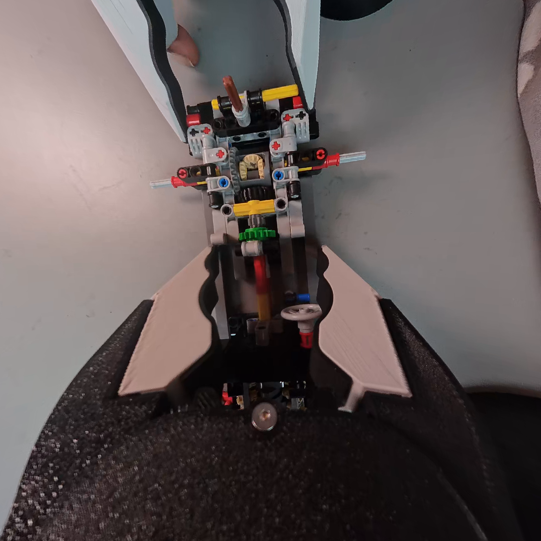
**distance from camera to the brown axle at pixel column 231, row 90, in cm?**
Its depth is about 10.8 centimetres.

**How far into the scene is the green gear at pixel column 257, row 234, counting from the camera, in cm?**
Maybe 13.0 centimetres.

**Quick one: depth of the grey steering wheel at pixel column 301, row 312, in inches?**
Somewhere near 4.5 inches.

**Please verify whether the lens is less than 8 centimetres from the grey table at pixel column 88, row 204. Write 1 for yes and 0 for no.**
0

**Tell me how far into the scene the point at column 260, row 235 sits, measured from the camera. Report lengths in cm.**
13.0 centimetres or so.

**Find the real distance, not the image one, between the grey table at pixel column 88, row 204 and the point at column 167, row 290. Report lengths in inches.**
The distance is about 5.2 inches.

